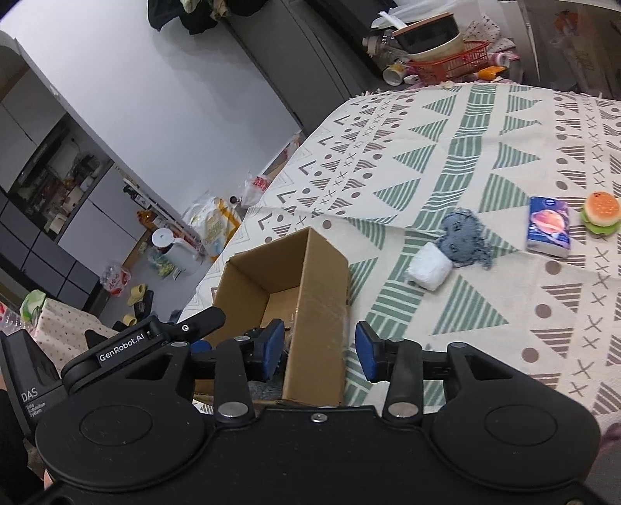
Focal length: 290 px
**Camera-to-pixel (485, 143) range? Answer in cm.**
36.3

**What distance is there between pixel (557, 171) and pixel (410, 161)? Answer in cm.**
23.7

**what is distance of pixel (278, 183) to the camera
Answer in cm.**
62.2

**How far back from the lens is pixel (410, 161)? Answer in cm.**
43.7

